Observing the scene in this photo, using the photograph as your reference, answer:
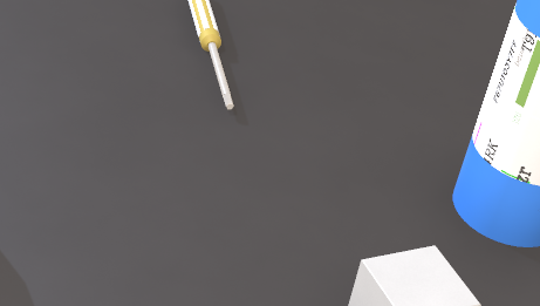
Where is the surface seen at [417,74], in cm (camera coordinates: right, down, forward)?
(9.2, -4.9, 66.9)

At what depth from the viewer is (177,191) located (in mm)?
540

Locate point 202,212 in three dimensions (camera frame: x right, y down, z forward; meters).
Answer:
(-0.034, 0.029, 0.530)

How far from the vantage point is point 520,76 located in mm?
502

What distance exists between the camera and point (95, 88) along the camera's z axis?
601 millimetres

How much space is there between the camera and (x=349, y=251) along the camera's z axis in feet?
1.722

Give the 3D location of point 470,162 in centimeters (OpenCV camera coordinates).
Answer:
(10.2, 0.5, 54.9)

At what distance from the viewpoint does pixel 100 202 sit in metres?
0.524

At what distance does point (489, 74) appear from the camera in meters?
0.683

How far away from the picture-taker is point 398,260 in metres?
0.467

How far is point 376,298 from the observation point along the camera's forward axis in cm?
45.6

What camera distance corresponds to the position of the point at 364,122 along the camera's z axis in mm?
617
